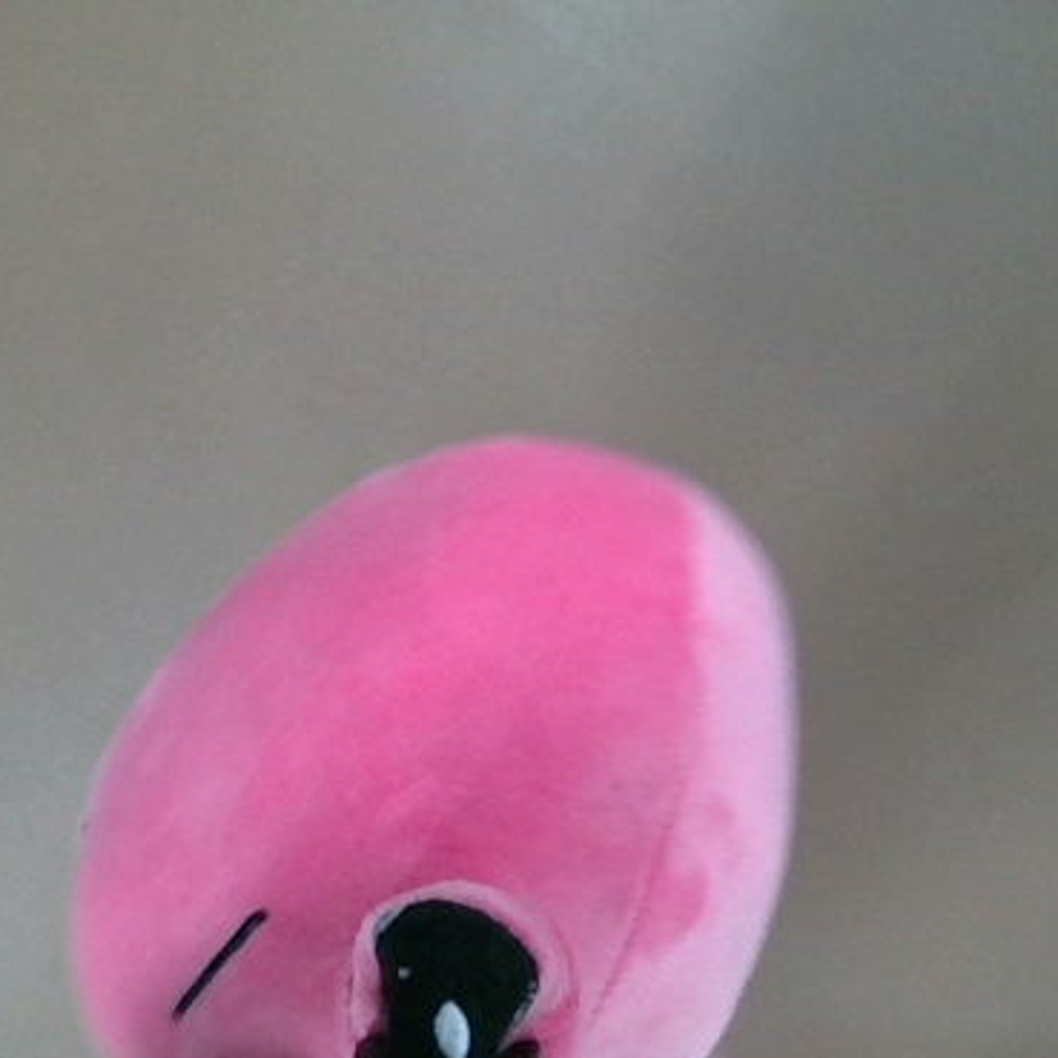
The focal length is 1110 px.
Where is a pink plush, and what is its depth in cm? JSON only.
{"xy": [497, 689], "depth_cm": 17.7}
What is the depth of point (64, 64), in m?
0.503
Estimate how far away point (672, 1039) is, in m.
0.184
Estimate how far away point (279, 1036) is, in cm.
17.1
